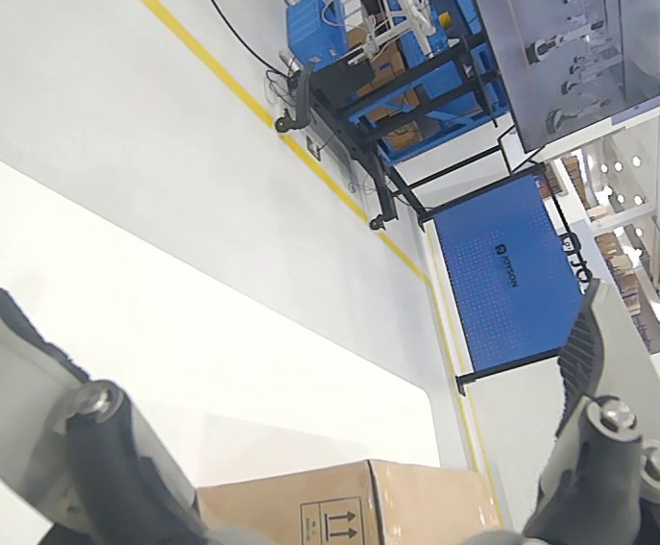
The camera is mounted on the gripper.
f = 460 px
Between the box @ (355, 511) and the point at (481, 64), the object deeper in the scene is the point at (481, 64).
The camera sees the point at (559, 79) at a depth of 227 centimetres.
Out of the point at (169, 228) and the point at (417, 315), closest to the camera is the point at (169, 228).
Measured from the camera, the point at (587, 166) is 535 centimetres away.
The box @ (355, 511) lies at a distance from the point at (417, 315) of about 285 centimetres.
